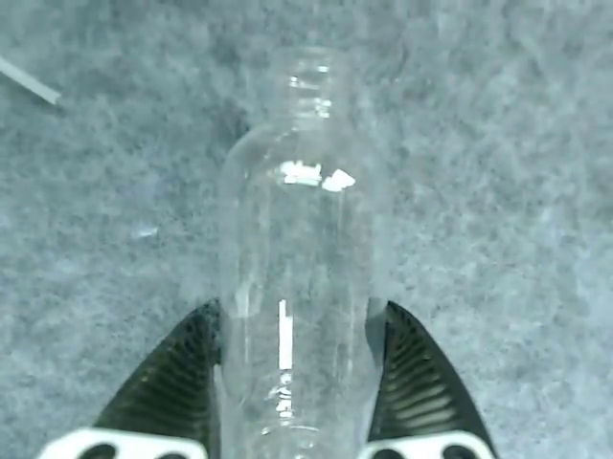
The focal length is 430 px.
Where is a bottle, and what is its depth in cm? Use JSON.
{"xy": [303, 185], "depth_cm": 10.9}
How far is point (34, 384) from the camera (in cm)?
13.3
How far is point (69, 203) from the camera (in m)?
0.12
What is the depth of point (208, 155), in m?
0.12
